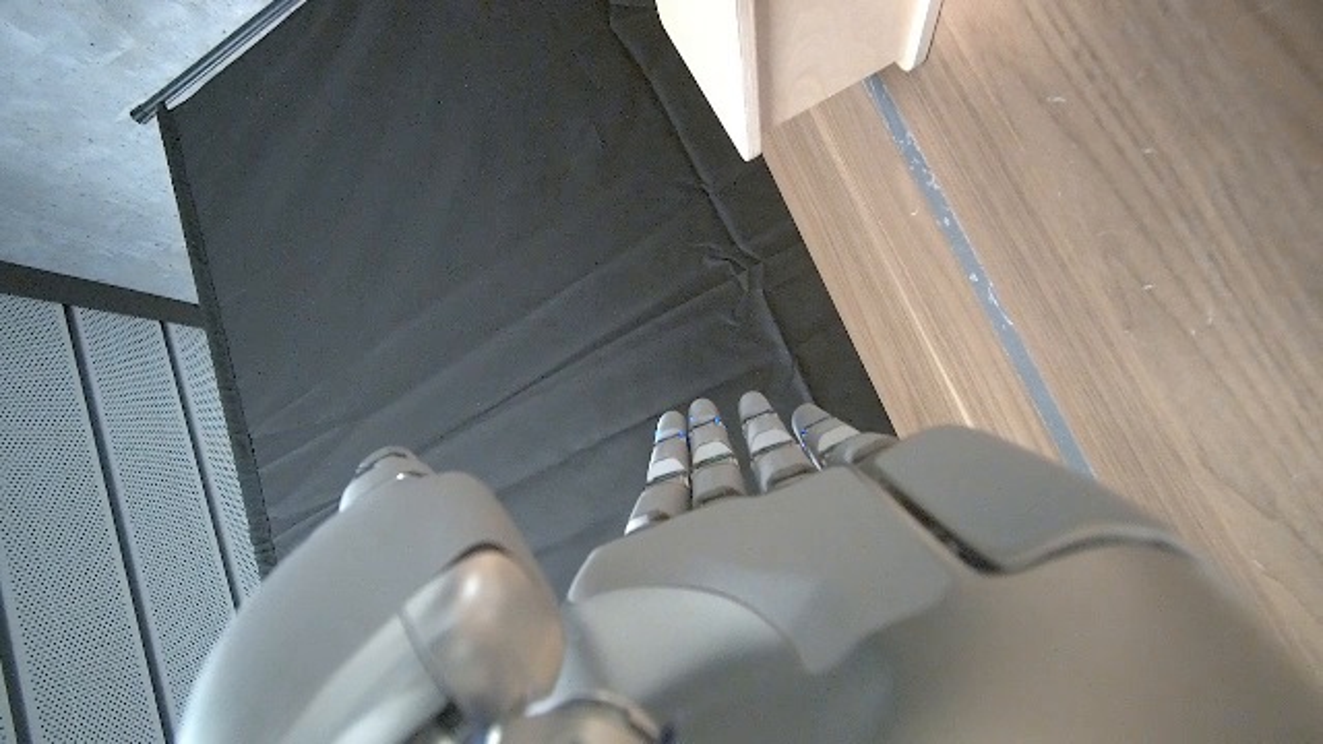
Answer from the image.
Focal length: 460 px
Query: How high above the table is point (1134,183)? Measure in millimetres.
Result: It's 0 mm up.
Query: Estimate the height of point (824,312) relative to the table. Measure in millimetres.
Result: It's 17 mm up.
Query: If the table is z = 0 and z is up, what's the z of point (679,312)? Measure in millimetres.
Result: It's 172 mm up.
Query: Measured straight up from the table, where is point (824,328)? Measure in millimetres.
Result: It's 25 mm up.
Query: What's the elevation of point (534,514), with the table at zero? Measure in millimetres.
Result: Its height is 438 mm.
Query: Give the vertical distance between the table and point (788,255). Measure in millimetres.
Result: It's 26 mm up.
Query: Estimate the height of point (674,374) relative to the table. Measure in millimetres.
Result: Its height is 208 mm.
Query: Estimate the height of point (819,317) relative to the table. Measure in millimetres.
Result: Its height is 25 mm.
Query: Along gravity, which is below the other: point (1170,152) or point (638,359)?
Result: Point (1170,152) is lower.
